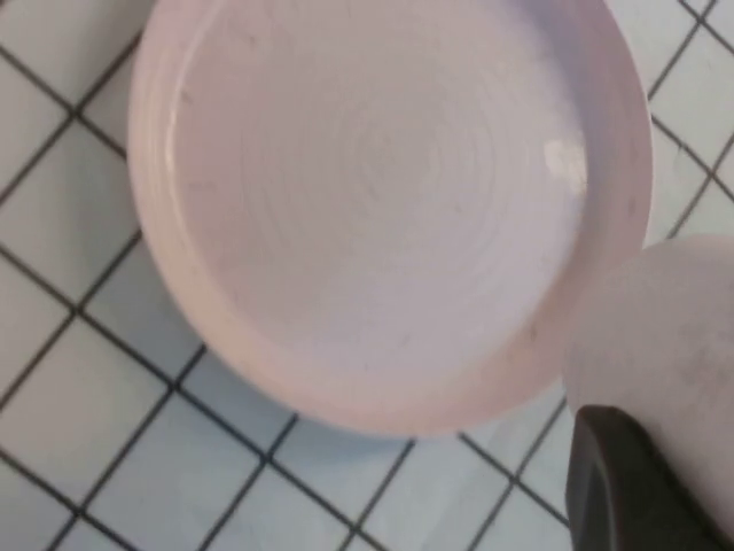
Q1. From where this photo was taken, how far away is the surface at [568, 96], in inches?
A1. Roughly 12.4 inches from the viewpoint.

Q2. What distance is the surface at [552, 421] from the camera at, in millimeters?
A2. Around 319 millimeters.

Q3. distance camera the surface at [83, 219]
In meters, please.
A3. 0.271 meters.

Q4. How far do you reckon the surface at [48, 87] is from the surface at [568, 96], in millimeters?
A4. Approximately 217 millimeters.

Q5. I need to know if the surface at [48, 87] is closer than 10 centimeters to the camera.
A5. no

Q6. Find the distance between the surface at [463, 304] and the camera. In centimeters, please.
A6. The surface at [463, 304] sits about 29.9 centimeters away.

